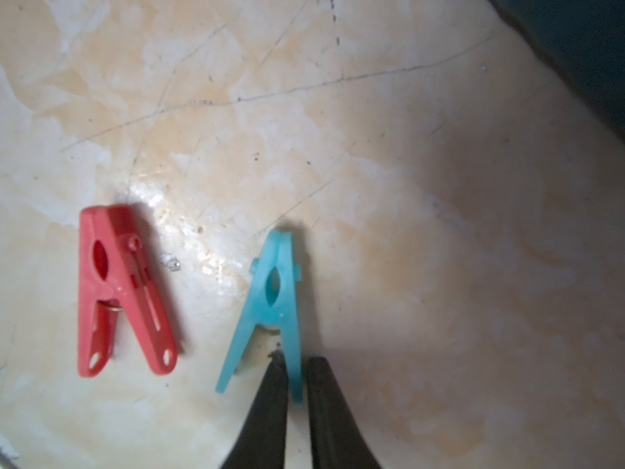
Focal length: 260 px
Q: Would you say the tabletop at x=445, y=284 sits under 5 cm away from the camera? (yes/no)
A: no
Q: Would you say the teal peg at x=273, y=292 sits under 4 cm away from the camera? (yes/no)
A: no
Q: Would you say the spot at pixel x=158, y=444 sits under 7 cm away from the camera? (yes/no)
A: no
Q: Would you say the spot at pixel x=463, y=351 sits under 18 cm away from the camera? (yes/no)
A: yes
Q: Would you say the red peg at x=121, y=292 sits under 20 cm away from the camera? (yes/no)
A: yes
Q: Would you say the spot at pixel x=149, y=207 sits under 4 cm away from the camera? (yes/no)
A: no
